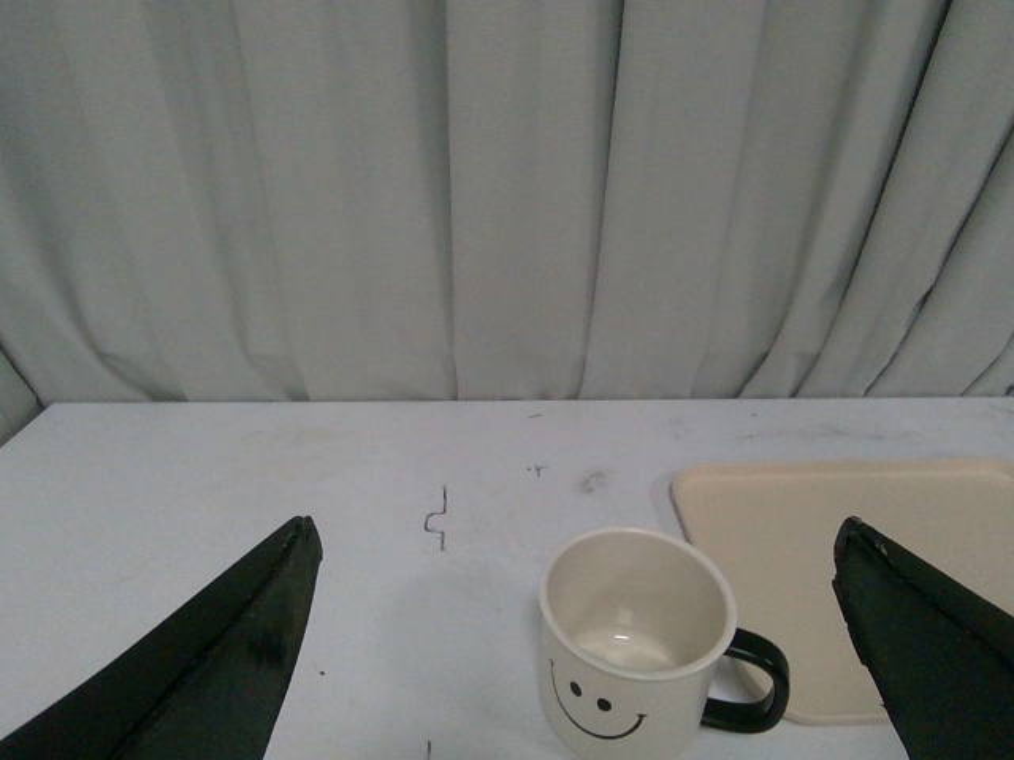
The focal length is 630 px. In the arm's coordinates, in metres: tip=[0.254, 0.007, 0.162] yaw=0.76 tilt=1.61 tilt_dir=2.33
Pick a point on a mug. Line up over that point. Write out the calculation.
Mug: pixel (637, 642)
Going straight down, the gripper lands: below the picture
Offset right in the picture ≈ 0.077 m
Offset up in the picture ≈ 0.189 m
Picture right, in the arm's axes = (cos(yaw), sin(yaw)) = (cos(0.76), sin(0.76)) = (0.725, 0.689)
Picture up, in the arm's axes = (-sin(yaw), cos(yaw)) = (-0.689, 0.725)
Move = offset right · picture right + offset up · picture up = 0.077 · (0.725, 0.689) + 0.189 · (-0.689, 0.725) = (-0.074, 0.190) m
Target = tip + move = (0.254, 0.007) + (-0.074, 0.190) = (0.180, 0.197) m
Distance to move = √((-0.074)² + 0.190²) = 0.204 m
Lined up to begin with (within 0.02 m)? 0.204 ≥ 0.02, so no
